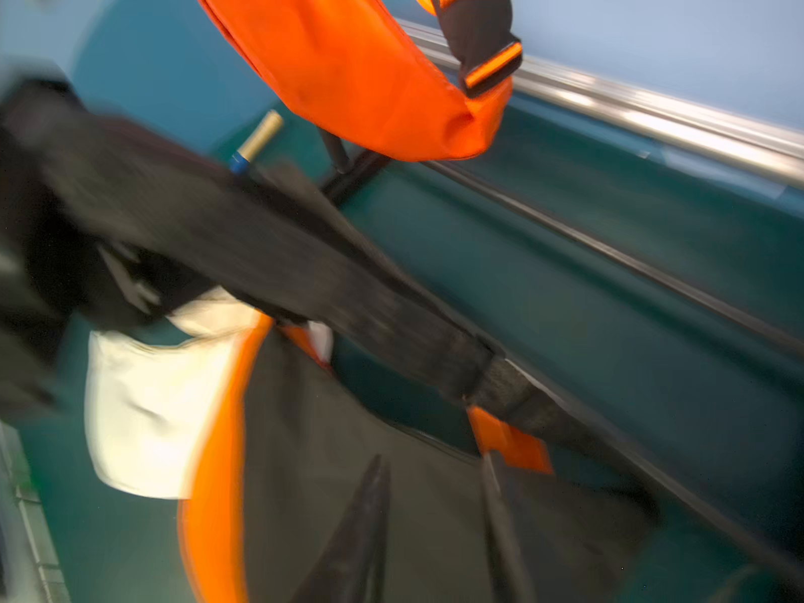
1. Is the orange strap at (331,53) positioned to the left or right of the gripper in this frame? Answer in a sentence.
To line up with the orange strap at (331,53), the gripper must shift left.
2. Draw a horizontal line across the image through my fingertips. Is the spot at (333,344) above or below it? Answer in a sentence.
The spot at (333,344) appears above the fingertips in the image.
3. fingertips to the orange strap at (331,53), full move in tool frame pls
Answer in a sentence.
The hand-frame displacement from the fingertips to the orange strap at (331,53) is 7.3 cm left, 12.2 cm up and 23.5 cm forward.
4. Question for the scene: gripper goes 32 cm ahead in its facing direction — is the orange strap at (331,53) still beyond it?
no
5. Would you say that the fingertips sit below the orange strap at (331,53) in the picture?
Yes.
